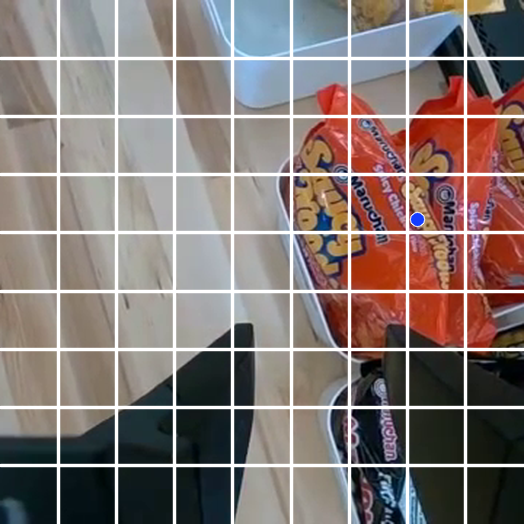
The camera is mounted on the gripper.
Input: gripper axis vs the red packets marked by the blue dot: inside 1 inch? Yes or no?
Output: No
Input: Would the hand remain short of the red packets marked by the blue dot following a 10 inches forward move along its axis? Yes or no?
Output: No
